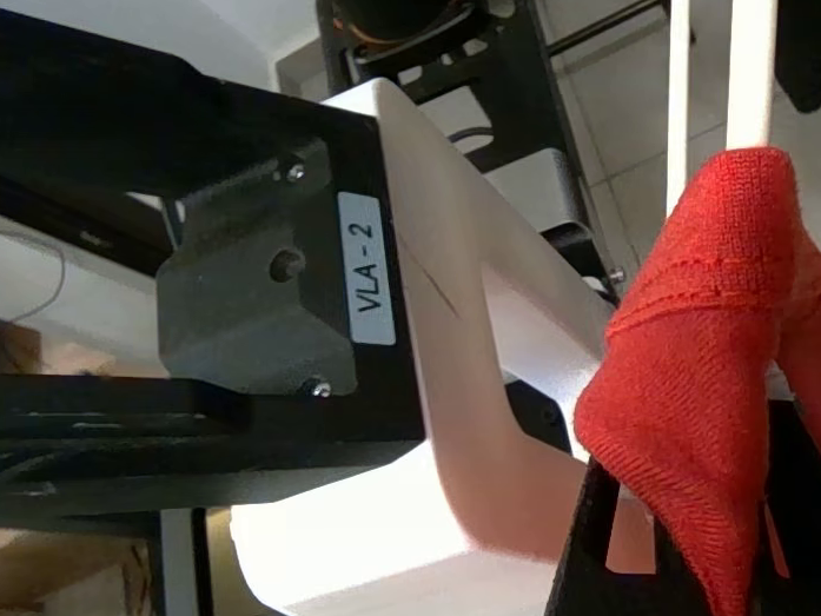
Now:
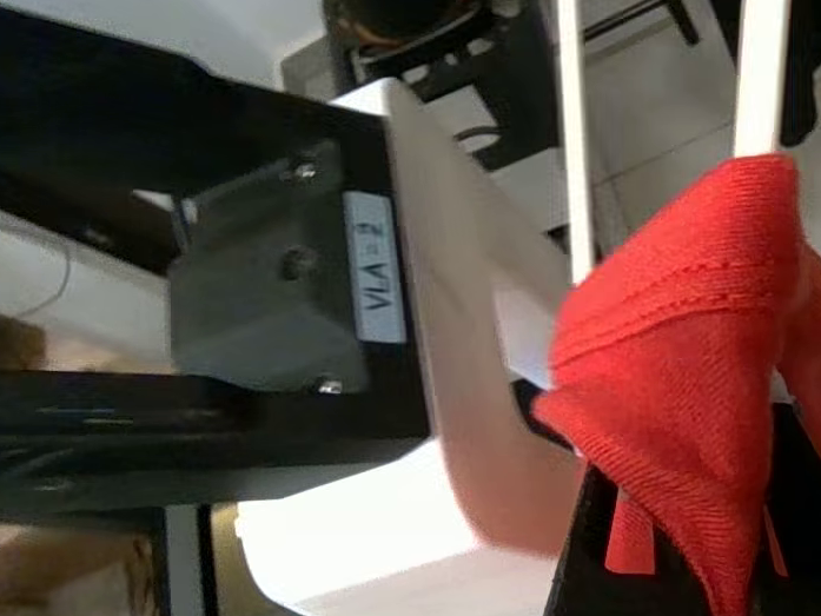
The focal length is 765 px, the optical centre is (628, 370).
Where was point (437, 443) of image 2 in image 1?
[429, 445]
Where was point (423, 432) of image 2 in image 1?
[416, 435]
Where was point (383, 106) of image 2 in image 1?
[374, 107]
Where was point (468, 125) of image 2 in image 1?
[462, 126]
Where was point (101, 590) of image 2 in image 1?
[98, 594]
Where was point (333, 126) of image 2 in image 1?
[325, 127]
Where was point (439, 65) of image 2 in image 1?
[435, 65]
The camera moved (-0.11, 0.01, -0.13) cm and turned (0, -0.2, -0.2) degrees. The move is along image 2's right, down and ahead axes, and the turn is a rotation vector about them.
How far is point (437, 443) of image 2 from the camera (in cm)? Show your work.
In image 1: (429, 445)
Lens distortion: small
With the camera's turn undone = (429, 445) rotated by (0, 0.2, 0.2) degrees = (432, 444)
Disparity in x = 432 - 437 = -5 px, too small to triangulate
Depth by eye: about 18.0 cm
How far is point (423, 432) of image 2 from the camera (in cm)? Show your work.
In image 1: (416, 435)
Lens distortion: small
With the camera's turn undone = (416, 435) rotated by (0, 0.2, 0.2) degrees = (419, 434)
Disparity in x = 419 - 423 = -4 px, too small to triangulate
Depth by eye: about 17.8 cm
